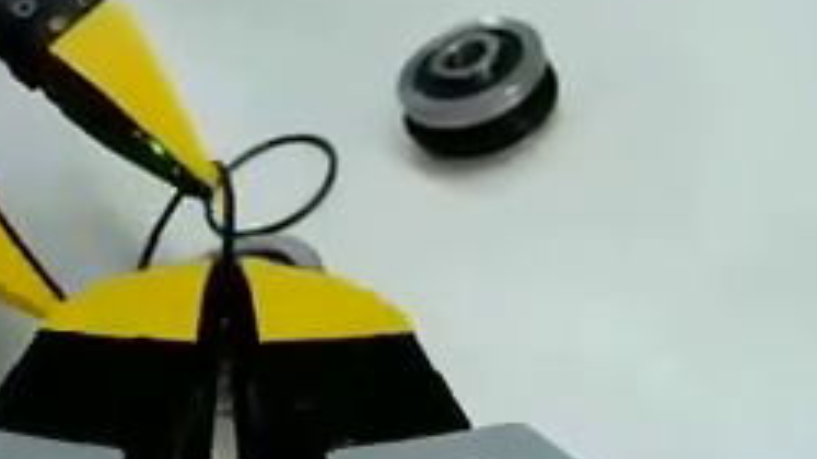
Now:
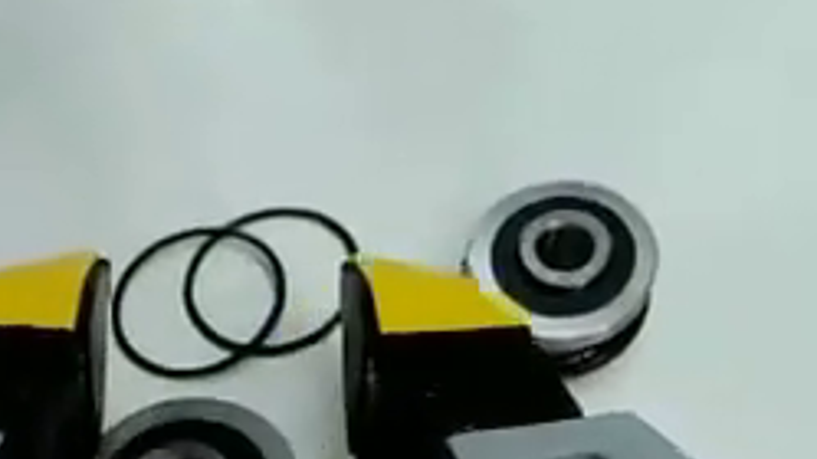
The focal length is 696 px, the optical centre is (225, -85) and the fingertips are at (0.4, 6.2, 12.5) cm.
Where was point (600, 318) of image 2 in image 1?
[505, 86]
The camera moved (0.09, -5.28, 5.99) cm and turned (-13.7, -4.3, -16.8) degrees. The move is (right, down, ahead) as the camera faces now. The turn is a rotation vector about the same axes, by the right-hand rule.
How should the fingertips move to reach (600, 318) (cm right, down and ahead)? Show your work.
Same point in image 1: (505, 86)
Lens distortion: too large to triangulate
Depth by eye ≈ 10.3 cm
Right of the camera ≈ 7.2 cm
Down from the camera ≈ 7.7 cm
Offset = (right, down, depth) - fingertips = (7.2, 7.7, 10.3) - (0.4, 6.2, 12.5) = (6.8, 1.5, -2.2) cm
Would the fingertips close on that exact spot? no
